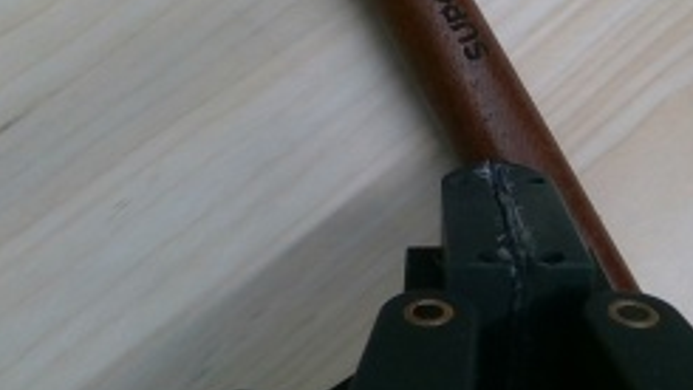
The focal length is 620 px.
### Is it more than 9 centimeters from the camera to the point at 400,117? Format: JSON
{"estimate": true}

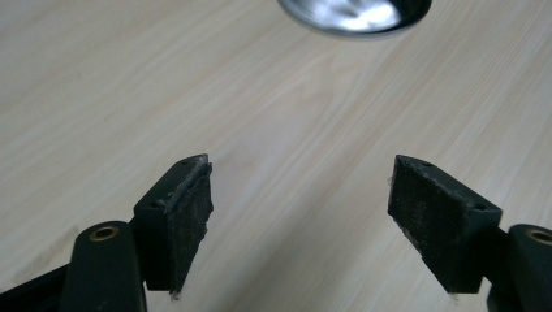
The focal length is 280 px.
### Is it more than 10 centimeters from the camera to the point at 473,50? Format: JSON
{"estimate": true}

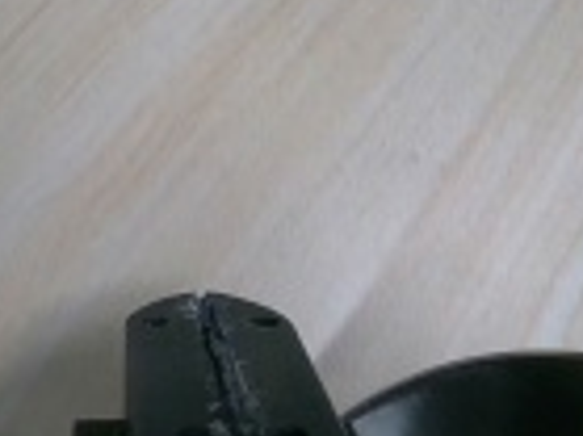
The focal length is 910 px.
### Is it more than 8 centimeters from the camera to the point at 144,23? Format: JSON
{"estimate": true}

